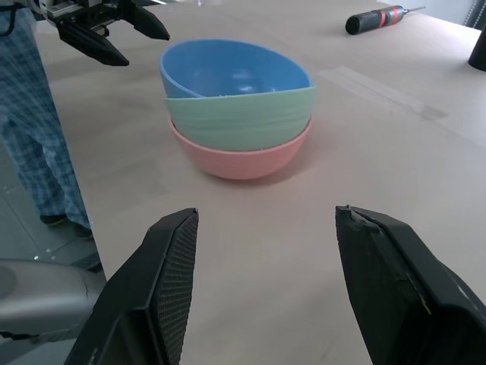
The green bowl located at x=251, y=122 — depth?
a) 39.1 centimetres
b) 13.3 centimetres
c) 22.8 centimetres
c
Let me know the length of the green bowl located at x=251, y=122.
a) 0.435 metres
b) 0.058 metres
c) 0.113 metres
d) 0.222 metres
c
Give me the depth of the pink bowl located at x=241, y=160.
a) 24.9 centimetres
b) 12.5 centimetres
a
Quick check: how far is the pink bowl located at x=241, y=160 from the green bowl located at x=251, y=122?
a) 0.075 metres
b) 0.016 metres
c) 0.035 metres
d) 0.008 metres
c
